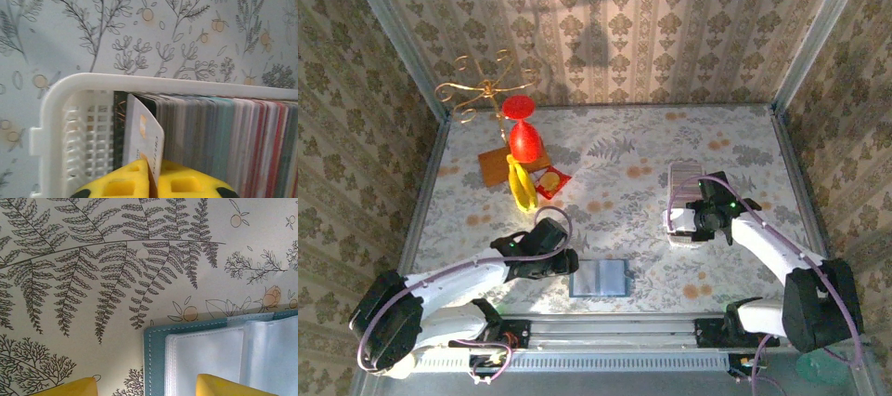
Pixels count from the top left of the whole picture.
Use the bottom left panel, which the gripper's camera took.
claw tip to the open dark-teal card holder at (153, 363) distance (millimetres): 28
